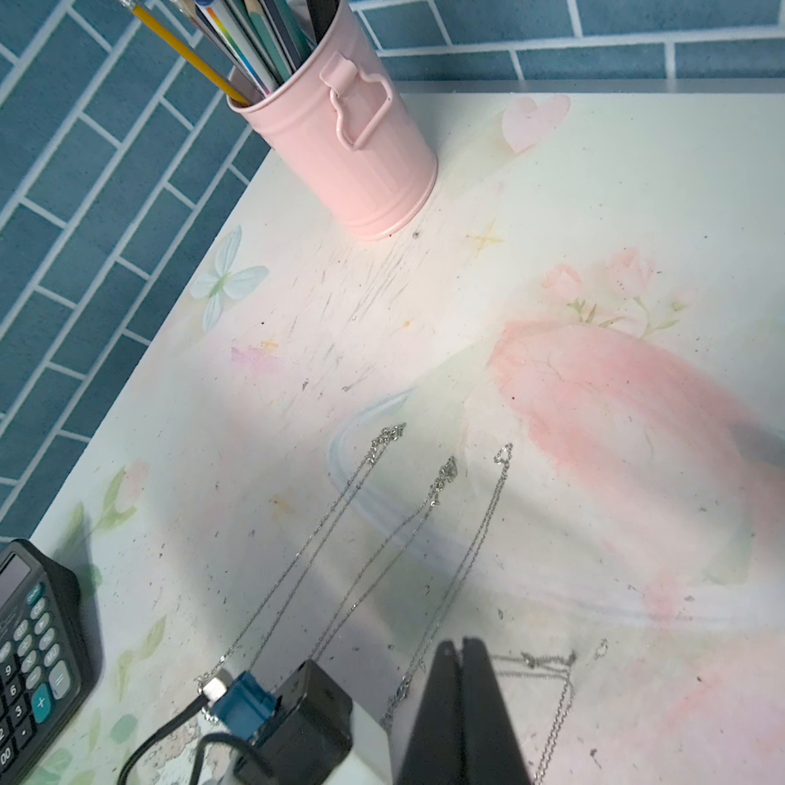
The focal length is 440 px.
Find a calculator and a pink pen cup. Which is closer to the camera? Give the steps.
Calculator: pixel (10, 647), depth ≈ 34.9 cm
Pink pen cup: pixel (333, 121), depth ≈ 26.7 cm
Depths: 26.7 < 34.9
Closer to the camera: pink pen cup
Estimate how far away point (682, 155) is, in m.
0.256
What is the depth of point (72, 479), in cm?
44.2
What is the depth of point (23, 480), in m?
0.477
